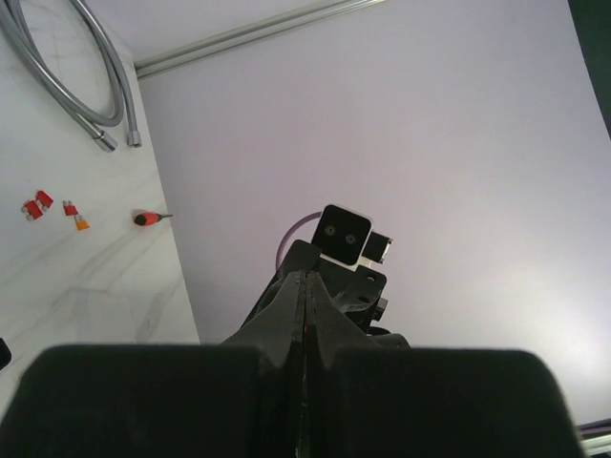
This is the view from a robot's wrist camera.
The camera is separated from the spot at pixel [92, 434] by 1.2 in.
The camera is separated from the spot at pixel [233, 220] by 31.7 in.
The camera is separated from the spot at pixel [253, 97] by 32.3 in.
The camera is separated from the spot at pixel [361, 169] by 31.6 in.
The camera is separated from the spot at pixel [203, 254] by 31.6 in.
